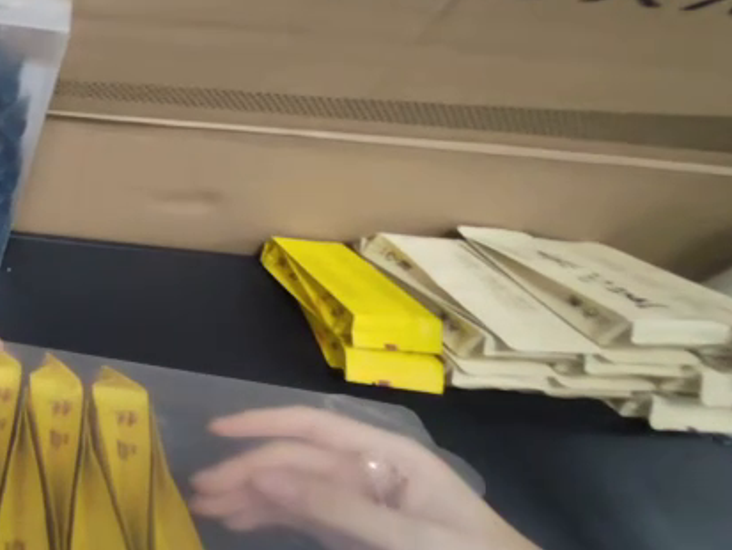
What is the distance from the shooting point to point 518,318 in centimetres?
43.4

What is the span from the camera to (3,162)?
0.248 metres

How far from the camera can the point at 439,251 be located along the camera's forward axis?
47.6cm

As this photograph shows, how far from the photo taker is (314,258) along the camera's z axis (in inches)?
17.60

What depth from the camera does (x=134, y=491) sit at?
0.700ft

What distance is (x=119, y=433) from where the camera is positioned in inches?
9.08

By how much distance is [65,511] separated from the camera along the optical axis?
0.194 metres

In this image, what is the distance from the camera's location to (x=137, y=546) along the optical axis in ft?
0.658

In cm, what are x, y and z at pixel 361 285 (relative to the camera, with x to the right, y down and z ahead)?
(0.0, 1.0, 43.4)

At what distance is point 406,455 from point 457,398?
0.177 meters

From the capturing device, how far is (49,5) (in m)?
0.203

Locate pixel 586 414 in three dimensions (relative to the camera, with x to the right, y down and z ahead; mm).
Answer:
(110, 108, 497)

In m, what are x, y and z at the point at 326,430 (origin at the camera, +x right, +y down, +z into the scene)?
(-0.015, 0.087, 0.286)
